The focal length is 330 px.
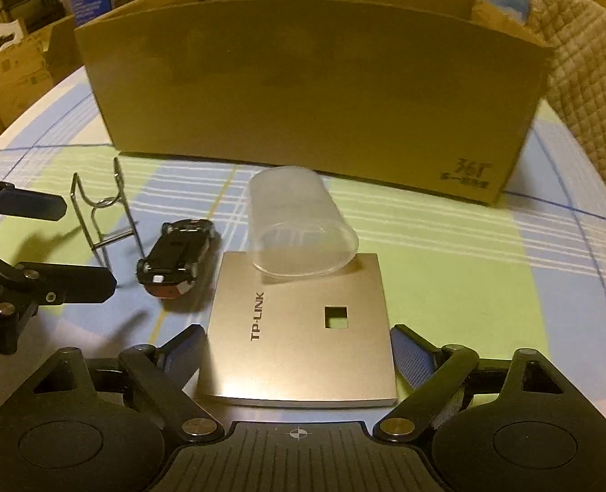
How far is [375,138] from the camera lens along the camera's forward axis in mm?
210

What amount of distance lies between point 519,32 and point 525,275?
17.0cm

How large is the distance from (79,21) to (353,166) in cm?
54.2

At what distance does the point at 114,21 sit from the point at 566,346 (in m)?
0.362

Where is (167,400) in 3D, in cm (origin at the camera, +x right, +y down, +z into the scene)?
(-3.0, 3.4, 6.5)

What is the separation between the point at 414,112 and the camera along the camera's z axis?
0.186 metres

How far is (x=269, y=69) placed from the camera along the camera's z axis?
0.610 ft

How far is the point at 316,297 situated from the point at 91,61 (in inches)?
9.66

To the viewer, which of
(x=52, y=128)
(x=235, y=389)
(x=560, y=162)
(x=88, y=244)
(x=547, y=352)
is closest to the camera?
(x=235, y=389)

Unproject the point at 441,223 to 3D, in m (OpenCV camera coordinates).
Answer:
(0.094, -0.016, 0.216)

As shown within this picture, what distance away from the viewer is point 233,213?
222mm

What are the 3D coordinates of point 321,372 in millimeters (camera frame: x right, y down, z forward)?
(7, 49, 124)

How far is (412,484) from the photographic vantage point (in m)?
0.042

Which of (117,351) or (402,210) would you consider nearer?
(117,351)

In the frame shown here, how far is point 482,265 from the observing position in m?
0.192

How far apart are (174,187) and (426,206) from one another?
0.186 metres

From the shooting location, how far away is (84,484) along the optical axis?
1.37 inches

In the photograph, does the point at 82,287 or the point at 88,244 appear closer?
the point at 82,287

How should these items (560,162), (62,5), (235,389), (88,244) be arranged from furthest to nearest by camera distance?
(62,5), (560,162), (88,244), (235,389)

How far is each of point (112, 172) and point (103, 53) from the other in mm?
106

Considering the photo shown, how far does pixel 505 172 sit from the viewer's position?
200mm

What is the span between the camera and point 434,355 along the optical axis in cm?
9.7

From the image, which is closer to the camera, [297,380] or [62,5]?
[297,380]
